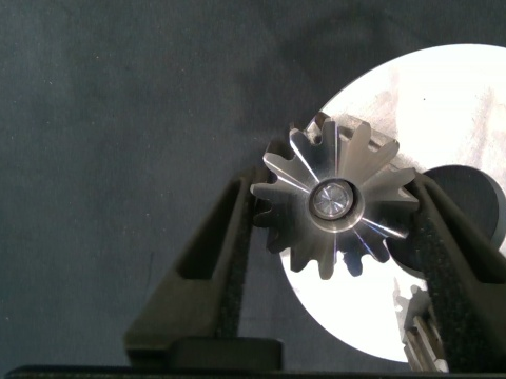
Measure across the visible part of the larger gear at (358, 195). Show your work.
Actual span ≈ 4.2 cm
Endpoints: (271, 205), (405, 190)
Span in pixels = √((405 - 271)² + (205 - 190)²) = 135 px
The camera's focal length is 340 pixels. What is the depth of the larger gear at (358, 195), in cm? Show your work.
Depth = focal length × actual span / span in pixels = 340 × 4.2 / 135 = 10.6 cm
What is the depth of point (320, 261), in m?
0.107
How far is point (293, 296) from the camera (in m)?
0.157
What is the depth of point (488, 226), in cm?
14.8
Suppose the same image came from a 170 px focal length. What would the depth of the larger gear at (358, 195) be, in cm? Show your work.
Depth = focal length × actual span / span in pixels = 170 × 4.2 / 135 = 5.3 cm
